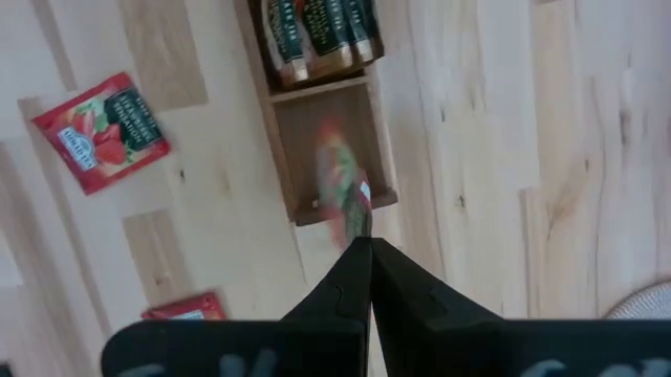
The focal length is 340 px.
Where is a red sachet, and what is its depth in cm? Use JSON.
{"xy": [101, 131], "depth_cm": 25.1}
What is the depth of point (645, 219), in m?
0.316
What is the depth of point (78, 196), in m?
0.262
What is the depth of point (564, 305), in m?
0.325
